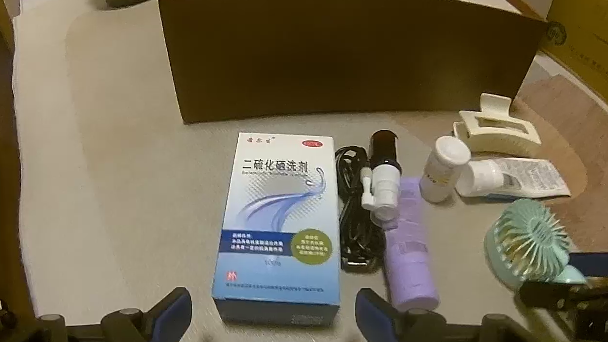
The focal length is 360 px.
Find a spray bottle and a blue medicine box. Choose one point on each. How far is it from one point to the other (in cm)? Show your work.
Spray bottle: at (382, 175), depth ≈ 23.0 cm
Blue medicine box: at (280, 224), depth ≈ 19.6 cm
Offset in the image plane ≈ 7.4 cm
Depth offset = 23.0 - 19.6 = 3.4 cm
Total distance = √(offset in the image plane² + depth offset²) = √(7.4² + 3.4²) = 8.1 cm
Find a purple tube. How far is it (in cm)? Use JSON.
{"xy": [411, 248], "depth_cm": 20.4}
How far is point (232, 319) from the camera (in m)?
0.198
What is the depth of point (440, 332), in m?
0.084
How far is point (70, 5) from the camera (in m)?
0.508
